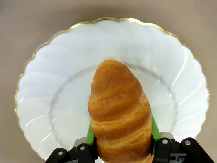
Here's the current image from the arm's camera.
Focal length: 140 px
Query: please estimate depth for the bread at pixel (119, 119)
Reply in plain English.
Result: Maybe 4.2 inches.
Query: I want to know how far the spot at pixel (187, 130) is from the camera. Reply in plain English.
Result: Approximately 6.1 inches.
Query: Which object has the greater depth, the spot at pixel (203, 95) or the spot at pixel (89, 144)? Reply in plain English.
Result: That's the spot at pixel (203, 95).
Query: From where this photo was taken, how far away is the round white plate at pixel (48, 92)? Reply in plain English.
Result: It's about 5.1 inches away.
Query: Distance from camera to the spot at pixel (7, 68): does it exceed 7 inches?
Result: no
